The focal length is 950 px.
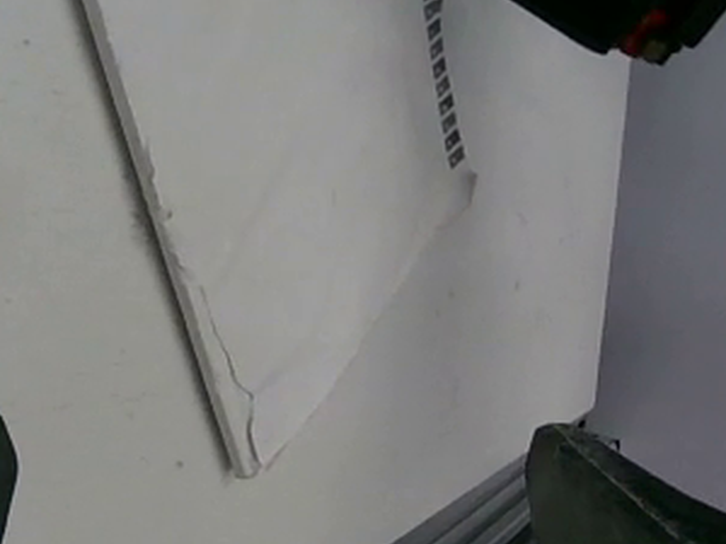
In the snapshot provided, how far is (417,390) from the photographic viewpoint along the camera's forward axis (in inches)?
16.30

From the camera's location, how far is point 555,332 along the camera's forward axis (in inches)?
24.08

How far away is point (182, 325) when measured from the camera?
0.842 ft

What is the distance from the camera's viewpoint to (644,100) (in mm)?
786

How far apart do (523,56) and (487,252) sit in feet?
0.335

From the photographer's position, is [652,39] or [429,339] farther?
[429,339]

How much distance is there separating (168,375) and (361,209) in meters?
0.117

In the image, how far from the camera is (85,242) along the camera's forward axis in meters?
0.218

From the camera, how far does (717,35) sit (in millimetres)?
760

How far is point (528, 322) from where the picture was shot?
557 mm

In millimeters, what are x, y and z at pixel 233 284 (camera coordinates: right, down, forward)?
(-38, 4, 276)

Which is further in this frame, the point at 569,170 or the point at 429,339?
the point at 569,170

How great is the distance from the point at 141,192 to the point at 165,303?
0.031 m

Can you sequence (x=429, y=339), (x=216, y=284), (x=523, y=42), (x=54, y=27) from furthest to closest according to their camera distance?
(x=523, y=42) > (x=429, y=339) > (x=216, y=284) > (x=54, y=27)

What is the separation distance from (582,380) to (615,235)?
0.157 meters

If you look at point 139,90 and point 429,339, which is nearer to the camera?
point 139,90

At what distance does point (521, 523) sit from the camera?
58.5cm

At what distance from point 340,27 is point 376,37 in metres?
0.027

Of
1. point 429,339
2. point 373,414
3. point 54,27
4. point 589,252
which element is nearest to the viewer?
point 54,27

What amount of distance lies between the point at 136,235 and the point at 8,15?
0.206ft

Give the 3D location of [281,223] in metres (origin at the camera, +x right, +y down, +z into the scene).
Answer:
(-0.025, -0.015, 0.297)

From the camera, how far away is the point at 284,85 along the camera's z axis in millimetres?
289

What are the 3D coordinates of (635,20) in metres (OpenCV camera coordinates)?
(0.092, -0.085, 0.335)
